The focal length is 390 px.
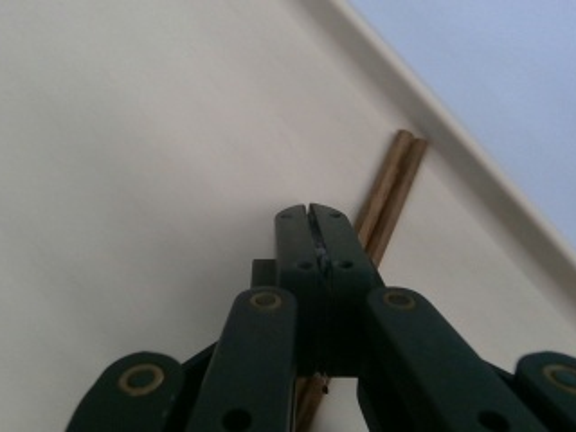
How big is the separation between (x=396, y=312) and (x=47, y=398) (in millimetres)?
104

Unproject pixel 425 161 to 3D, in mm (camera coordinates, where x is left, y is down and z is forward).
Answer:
(-41, -16, 117)

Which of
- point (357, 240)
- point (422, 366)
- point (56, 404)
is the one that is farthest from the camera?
point (56, 404)

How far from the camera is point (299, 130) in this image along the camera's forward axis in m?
0.116

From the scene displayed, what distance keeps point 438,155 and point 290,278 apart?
6.7 cm

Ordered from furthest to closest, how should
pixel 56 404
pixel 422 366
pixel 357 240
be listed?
pixel 56 404, pixel 357 240, pixel 422 366

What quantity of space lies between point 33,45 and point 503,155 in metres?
0.146

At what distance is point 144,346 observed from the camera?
11.1 centimetres

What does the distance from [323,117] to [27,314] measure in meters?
0.104

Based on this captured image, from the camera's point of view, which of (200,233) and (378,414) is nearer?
(378,414)

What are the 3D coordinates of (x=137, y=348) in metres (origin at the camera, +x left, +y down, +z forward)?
(0.043, 0.038, 0.111)

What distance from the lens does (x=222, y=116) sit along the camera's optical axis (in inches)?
4.54

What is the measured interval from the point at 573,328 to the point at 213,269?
4.21 inches

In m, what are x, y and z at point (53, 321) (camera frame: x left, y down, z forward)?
(0.068, 0.031, 0.111)

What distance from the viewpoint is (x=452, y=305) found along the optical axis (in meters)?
0.115

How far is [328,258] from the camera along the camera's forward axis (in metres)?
0.080

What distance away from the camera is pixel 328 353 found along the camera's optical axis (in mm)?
78

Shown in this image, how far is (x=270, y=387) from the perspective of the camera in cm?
5.1

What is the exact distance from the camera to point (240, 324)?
64 millimetres

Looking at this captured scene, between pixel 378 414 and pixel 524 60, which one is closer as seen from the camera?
pixel 378 414

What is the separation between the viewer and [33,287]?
112 millimetres

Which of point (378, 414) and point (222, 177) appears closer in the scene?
point (378, 414)

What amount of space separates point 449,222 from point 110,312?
10.2cm
